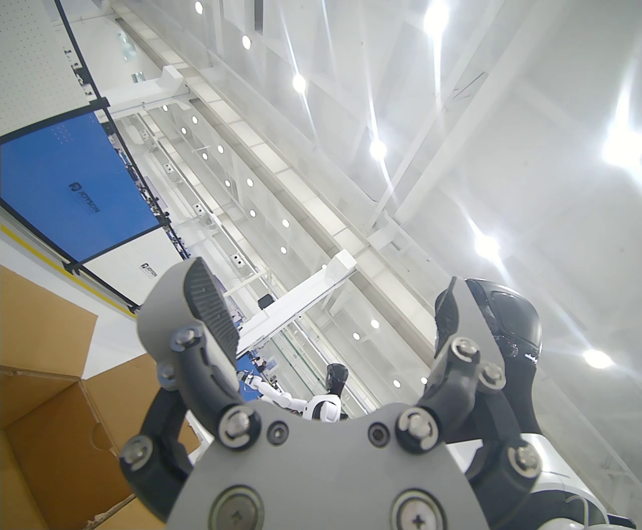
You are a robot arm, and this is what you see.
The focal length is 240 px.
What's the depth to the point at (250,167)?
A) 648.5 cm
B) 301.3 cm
A)
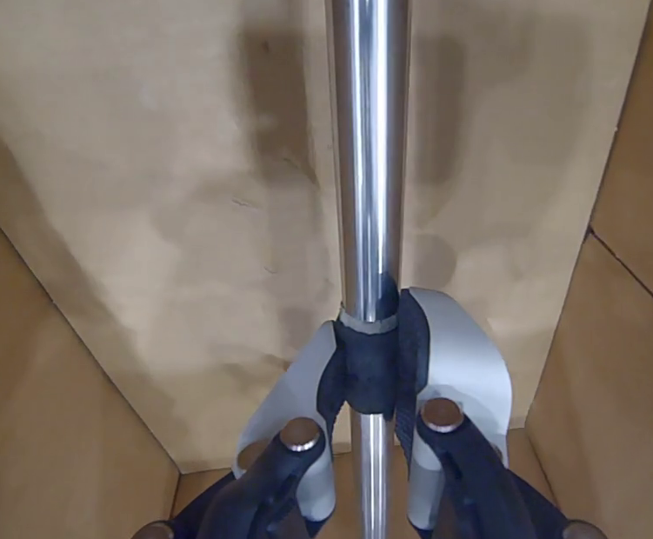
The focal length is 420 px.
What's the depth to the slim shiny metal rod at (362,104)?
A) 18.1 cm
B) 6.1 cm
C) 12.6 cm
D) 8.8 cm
D)
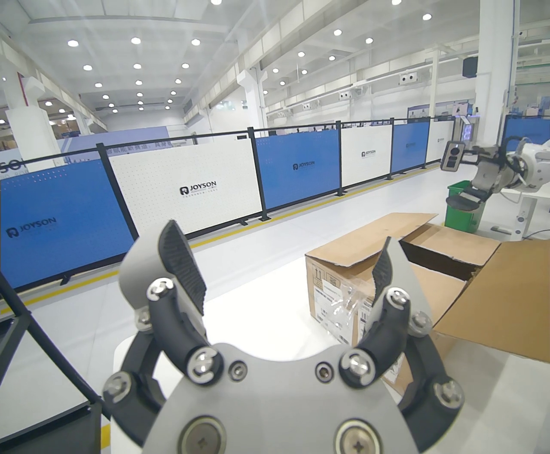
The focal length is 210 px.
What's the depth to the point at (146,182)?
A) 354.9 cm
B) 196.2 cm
B)
